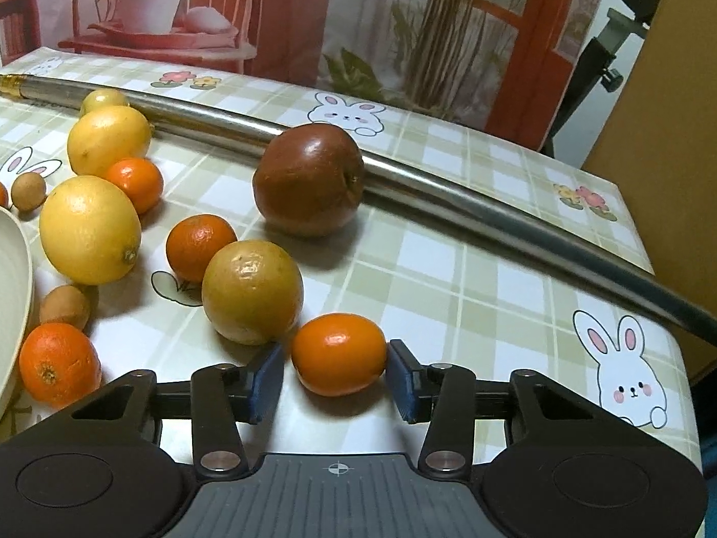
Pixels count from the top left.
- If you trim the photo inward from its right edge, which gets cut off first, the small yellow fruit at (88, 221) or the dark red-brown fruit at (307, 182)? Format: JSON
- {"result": "the dark red-brown fruit"}
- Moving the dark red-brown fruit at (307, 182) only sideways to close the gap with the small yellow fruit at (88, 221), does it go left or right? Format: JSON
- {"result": "left"}
